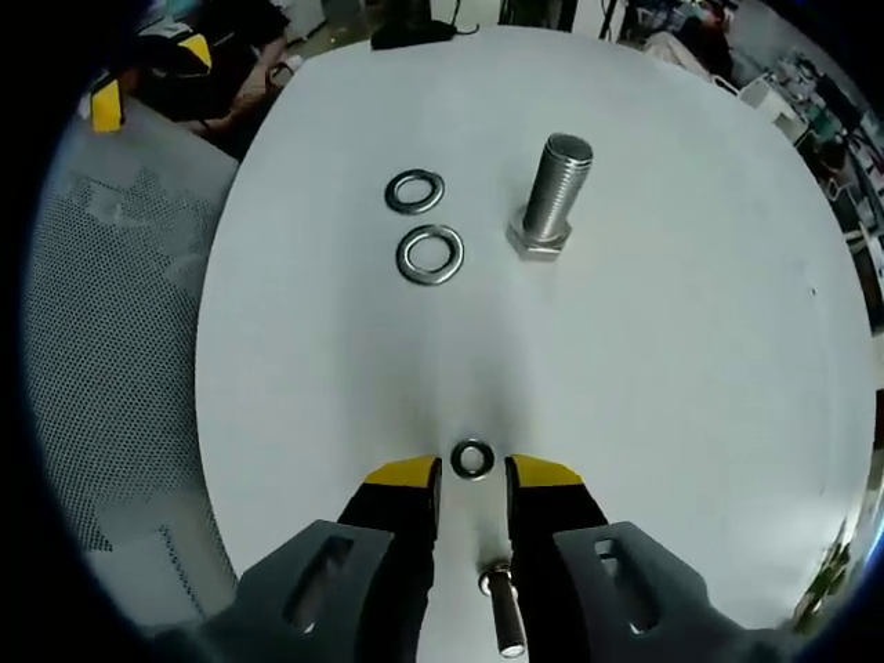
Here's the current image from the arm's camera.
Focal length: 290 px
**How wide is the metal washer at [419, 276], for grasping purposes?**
roughly 1.4 inches

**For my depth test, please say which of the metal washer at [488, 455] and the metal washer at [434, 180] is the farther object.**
the metal washer at [434, 180]

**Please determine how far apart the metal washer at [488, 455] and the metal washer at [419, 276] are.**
roughly 3.7 inches

